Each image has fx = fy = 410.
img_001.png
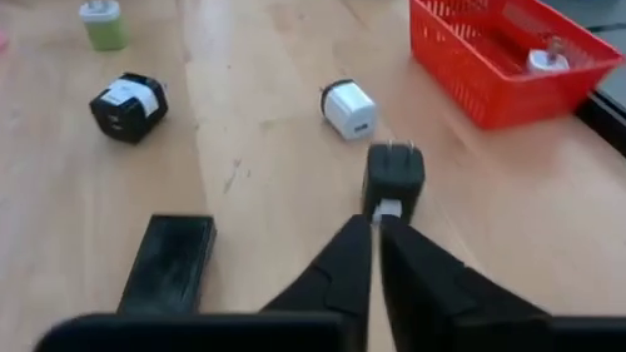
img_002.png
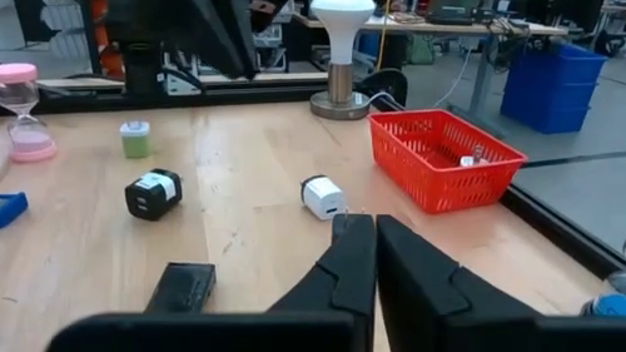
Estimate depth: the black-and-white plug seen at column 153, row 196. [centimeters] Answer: 36.3 centimeters.
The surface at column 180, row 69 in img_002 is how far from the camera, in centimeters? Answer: 65.8 centimeters.
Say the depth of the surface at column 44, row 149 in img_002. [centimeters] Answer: 46.5 centimeters.
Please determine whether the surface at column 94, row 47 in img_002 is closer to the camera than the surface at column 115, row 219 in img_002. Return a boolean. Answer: False
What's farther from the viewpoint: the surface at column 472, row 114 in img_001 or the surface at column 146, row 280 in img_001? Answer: The surface at column 472, row 114 in img_001.
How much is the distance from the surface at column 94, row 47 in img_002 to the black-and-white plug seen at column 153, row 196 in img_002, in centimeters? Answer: 230.2 centimeters.
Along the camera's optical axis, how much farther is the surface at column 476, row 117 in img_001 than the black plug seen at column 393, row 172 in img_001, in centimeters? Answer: 8.5 centimeters.
